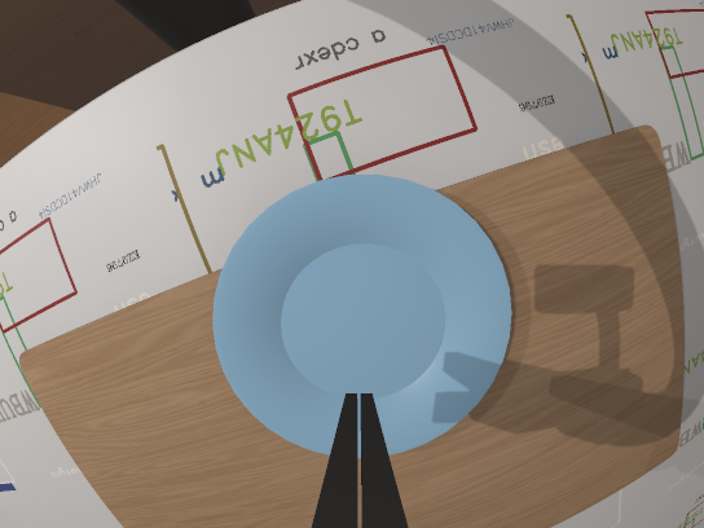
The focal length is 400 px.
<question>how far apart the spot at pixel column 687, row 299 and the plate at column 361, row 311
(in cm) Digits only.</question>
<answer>25.1</answer>
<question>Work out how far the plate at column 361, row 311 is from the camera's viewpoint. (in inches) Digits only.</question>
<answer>8.3</answer>
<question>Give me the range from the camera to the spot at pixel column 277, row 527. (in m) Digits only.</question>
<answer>0.242</answer>
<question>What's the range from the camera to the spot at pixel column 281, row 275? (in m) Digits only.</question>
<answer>0.202</answer>
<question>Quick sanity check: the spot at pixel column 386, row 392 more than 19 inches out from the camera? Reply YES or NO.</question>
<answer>NO</answer>
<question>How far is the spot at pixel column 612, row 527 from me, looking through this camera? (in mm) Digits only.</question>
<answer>269</answer>
